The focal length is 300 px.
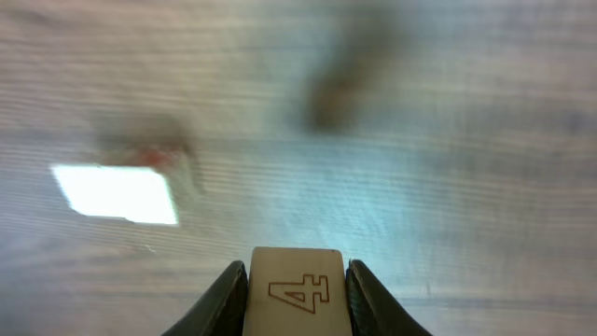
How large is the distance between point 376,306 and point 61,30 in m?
0.194

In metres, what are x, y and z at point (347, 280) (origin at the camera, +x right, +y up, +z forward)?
(0.015, -0.034, 0.091)

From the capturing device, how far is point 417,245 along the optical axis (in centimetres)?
17.2

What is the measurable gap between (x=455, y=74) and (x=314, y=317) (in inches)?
4.50

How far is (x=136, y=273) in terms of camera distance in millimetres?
232

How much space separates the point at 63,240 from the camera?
0.231m

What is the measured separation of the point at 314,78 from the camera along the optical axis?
142mm

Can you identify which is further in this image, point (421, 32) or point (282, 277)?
point (421, 32)

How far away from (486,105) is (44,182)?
271mm

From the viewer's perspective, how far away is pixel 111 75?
0.161 metres

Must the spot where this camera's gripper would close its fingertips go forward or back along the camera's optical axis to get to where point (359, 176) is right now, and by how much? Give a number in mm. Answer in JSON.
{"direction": "forward", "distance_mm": 65}

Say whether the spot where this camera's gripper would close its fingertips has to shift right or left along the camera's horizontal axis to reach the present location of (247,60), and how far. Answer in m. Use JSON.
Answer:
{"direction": "left", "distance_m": 0.023}

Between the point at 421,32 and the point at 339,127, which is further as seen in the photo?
the point at 339,127

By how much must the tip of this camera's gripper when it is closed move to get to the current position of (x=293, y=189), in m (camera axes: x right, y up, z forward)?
(-0.001, 0.022, 0.076)

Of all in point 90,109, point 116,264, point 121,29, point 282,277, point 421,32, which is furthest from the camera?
point 116,264

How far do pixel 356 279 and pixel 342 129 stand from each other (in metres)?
0.086

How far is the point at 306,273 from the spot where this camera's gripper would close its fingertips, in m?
0.008

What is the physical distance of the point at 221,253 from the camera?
0.204 meters

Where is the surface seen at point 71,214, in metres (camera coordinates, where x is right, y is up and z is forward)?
(-0.162, -0.034, 0.216)

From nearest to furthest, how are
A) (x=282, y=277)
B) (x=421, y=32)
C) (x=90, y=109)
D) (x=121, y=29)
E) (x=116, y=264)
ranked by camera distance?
1. (x=282, y=277)
2. (x=421, y=32)
3. (x=121, y=29)
4. (x=90, y=109)
5. (x=116, y=264)

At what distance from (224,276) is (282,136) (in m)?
0.091

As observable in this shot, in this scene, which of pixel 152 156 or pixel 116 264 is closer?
pixel 152 156

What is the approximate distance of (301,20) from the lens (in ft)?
0.434

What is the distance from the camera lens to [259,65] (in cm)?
14.4

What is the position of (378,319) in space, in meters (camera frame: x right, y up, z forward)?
(0.017, -0.031, 0.061)

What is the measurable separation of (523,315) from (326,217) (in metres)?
0.134

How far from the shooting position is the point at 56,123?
18.3 cm
